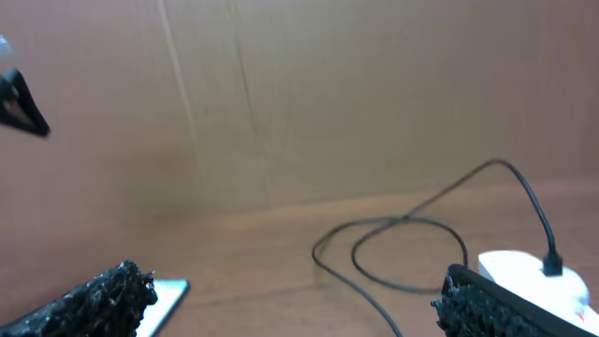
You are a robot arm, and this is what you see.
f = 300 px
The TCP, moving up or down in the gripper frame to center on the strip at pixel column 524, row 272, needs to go 14.5 cm down.
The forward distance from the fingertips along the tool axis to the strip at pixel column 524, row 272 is 15.4 cm.
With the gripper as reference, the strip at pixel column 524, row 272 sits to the right.
